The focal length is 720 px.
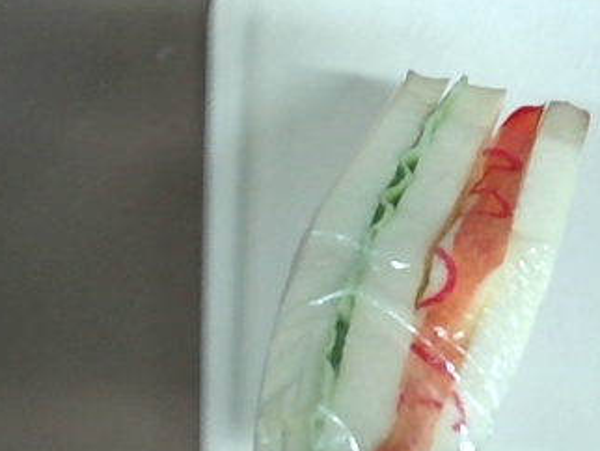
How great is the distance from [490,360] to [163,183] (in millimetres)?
174

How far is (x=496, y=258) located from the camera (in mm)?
138

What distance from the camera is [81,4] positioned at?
259 millimetres

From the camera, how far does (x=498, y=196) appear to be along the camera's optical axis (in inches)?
5.87

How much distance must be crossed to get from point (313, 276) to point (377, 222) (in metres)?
0.017

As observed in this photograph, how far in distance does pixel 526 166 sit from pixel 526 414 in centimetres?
16.8

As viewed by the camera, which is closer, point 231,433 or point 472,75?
point 472,75

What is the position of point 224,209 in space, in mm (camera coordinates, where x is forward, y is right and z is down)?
(273, -27, -6)

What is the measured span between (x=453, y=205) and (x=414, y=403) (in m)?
0.045

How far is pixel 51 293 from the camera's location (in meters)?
0.293

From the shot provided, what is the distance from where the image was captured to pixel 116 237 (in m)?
0.284

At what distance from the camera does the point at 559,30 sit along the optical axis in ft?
0.797

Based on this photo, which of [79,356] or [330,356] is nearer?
[330,356]

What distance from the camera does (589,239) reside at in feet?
0.866

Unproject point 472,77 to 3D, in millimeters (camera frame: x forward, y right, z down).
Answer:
(250, 61, -52)

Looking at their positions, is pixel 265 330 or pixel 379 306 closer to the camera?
pixel 379 306

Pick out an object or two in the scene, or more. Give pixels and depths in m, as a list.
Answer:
- sandwich (422,362): 0.126 m

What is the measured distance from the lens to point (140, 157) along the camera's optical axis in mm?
273
